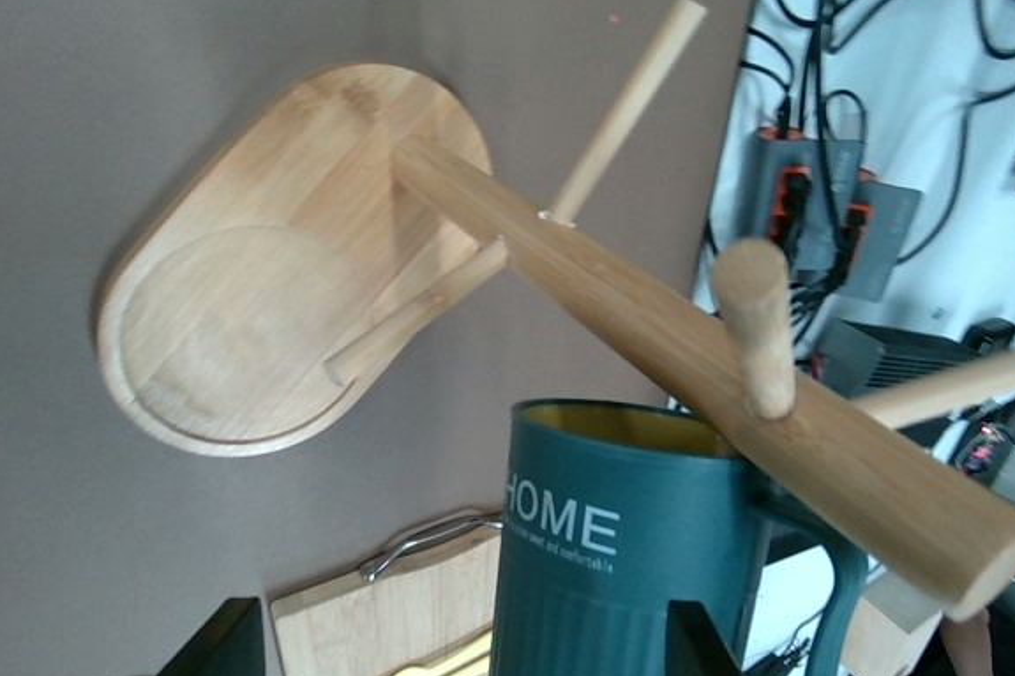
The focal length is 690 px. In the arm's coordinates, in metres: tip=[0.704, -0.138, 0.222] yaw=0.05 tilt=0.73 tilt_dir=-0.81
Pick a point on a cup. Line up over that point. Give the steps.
Cup: pixel (618, 595)
Where the gripper would land: (244, 284)
Offset right in the image ~ 0.042 m
Offset up in the image ~ -0.003 m
Image right, in the arm's axes = (cos(yaw), sin(yaw)) = (cos(0.05), sin(0.05)) = (0.999, 0.050)
Image up, in the arm's axes = (-sin(yaw), cos(yaw)) = (-0.050, 0.999)
Move = offset right * image right + offset up * image up = 0.042 * (0.999, 0.050) + (-0.003) * (-0.050, 0.999) = (0.042, -0.001) m
Target = tip + move = (0.704, -0.138) + (0.042, -0.001) = (0.746, -0.139) m
Distance to move = sqrt(0.042**2 + (-0.001)**2) = 0.042 m
Lined up before moving (within 0.02 m)? 0.042 >= 0.02, so no
